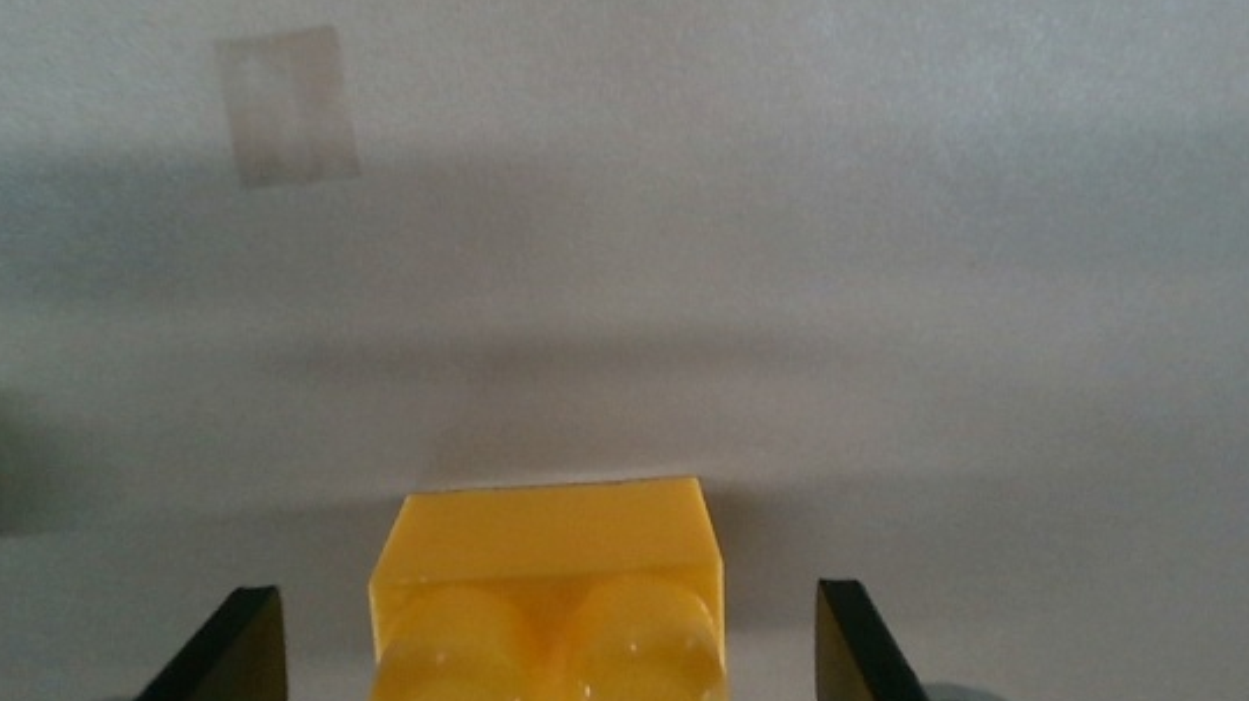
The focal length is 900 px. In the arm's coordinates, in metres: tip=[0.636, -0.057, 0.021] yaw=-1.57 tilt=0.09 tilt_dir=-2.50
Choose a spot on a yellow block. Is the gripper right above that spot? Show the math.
Yellow block: pixel (551, 625)
Going straight down, the gripper lands at: (554, 600)
Error right in the picture: about -0.001 m
Error up in the picture: about -0.002 m
Picture right, in the arm's axes = (cos(yaw), sin(yaw)) = (cos(-1.57), sin(-1.57)) = (0.001, -1.000)
Picture up, in the arm's axes = (-sin(yaw), cos(yaw)) = (1.000, 0.001)
Move = error right * picture right + error up * picture up = -0.001 * (0.001, -1.000) + (-0.002) * (1.000, 0.001) = (-0.002, 0.001) m
New position = tip + move = (0.636, -0.057) + (-0.002, 0.001) = (0.634, -0.056) m
Distance to move = sqrt((-0.002)^2 + 0.001^2) = 0.002 m
Lined up (within 0.02 m)? 0.002 < 0.02, so yes
